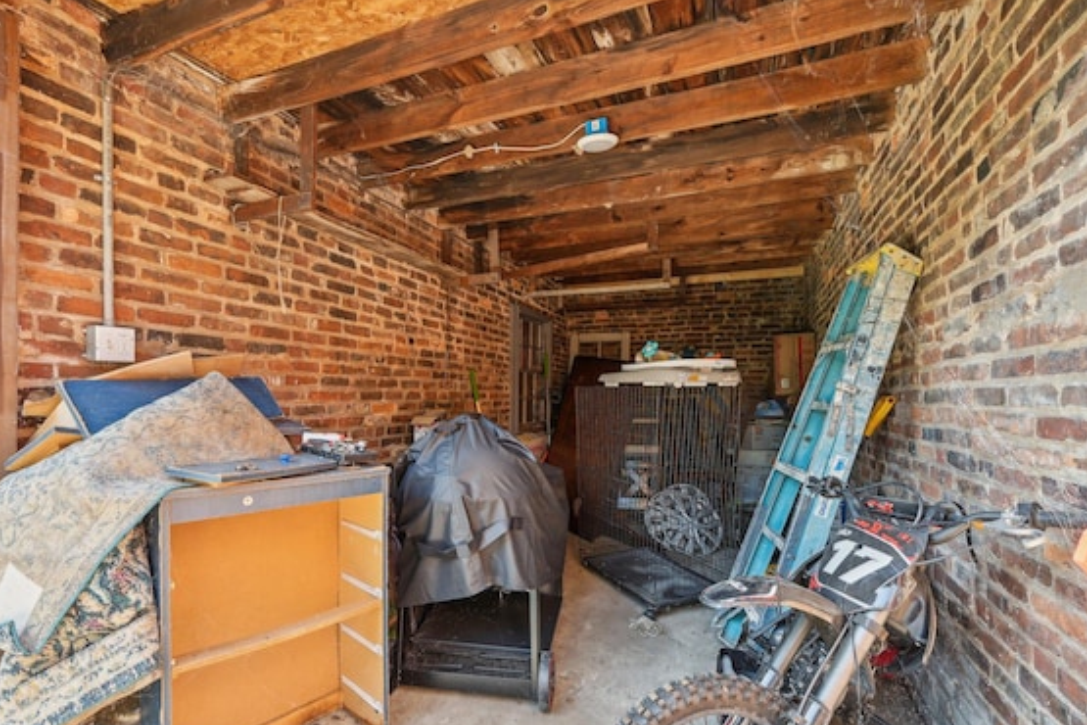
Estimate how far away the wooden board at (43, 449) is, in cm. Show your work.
Edge pixels: (4, 468), (77, 429)
True size ≈ 27.0 cm
Size in pixels = √((77 − 4)² + (468 − 429)²) = 83 px
Focal length ≈ 520 px
Depth = focal length × true size ÷ size in pixels = 520 × 27.0 ÷ 83 = 169.2 cm
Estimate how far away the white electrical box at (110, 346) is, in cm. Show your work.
Edge pixels: (85, 343), (136, 343)
True size ≈ 19.8 cm
Size in pixels = 136 − 85 = 51 px
Depth = focal length × true size ÷ size in pixels = 520 × 19.8 ÷ 51 = 201.9 cm
